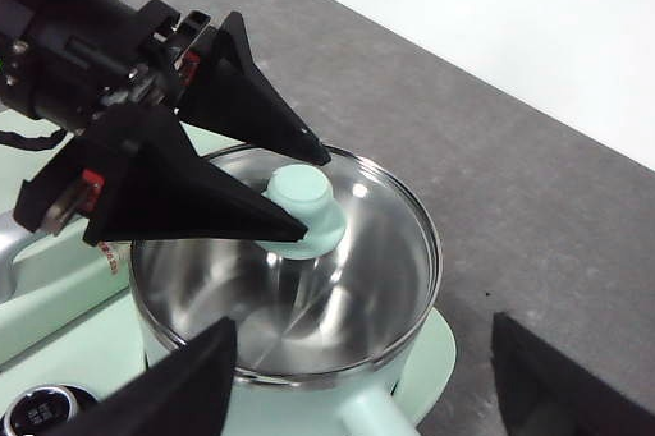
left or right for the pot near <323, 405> Left
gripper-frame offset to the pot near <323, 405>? Left by 1.9 centimeters, down by 11.3 centimeters, forward by 10.7 centimeters
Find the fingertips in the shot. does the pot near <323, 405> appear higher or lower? Lower
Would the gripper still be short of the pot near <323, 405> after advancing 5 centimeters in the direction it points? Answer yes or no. Yes
